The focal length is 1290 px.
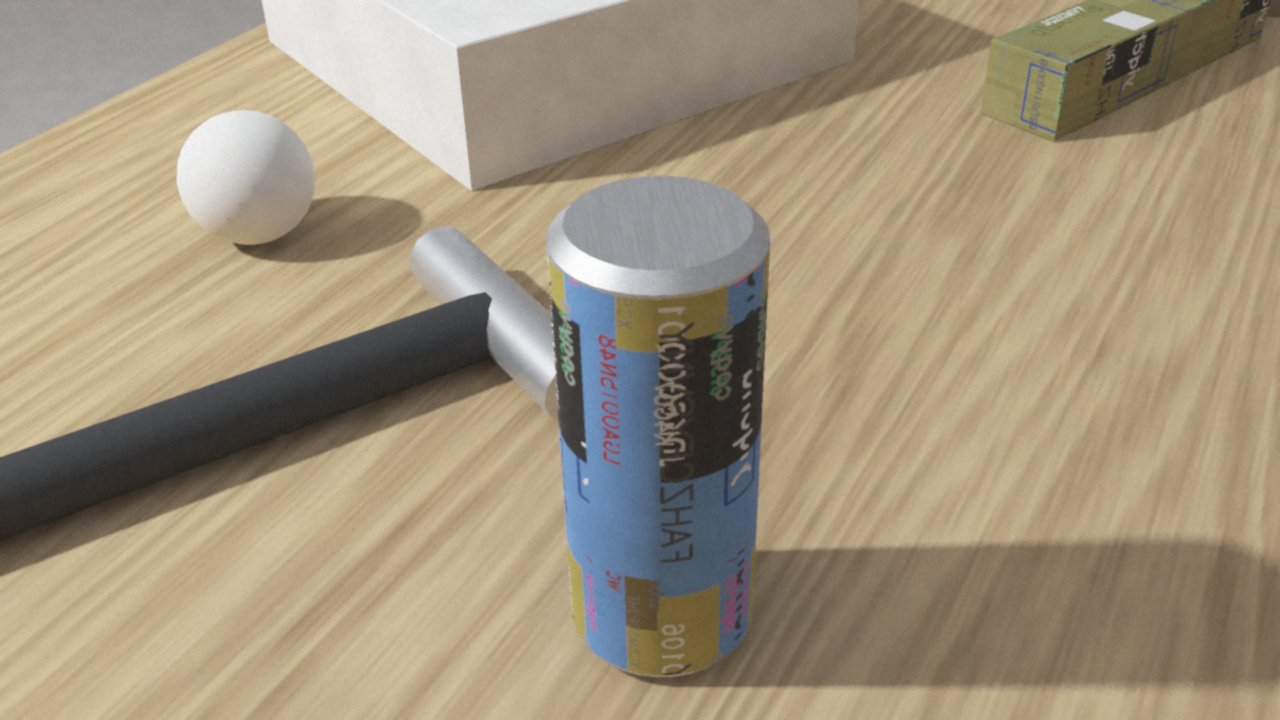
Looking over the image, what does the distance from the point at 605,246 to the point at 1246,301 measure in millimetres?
331

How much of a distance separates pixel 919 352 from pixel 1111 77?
0.784ft

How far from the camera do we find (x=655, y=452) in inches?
12.22

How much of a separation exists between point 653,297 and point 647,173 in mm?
334

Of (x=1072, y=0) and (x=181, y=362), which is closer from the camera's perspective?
(x=181, y=362)

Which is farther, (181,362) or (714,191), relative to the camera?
(181,362)

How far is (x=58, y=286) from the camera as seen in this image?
0.538 m

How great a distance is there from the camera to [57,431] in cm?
45.8

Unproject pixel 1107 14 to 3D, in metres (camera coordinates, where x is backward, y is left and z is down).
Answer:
(-0.656, -0.238, -0.176)

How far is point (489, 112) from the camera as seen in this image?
0.584 metres

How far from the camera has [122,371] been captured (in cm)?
48.7

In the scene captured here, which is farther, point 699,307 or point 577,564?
point 577,564

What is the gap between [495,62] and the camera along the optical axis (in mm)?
573

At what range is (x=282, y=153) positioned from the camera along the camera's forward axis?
0.534m

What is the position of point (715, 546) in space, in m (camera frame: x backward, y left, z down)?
(-0.334, -0.020, 0.048)

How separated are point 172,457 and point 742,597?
197 millimetres

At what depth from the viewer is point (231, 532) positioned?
0.414m
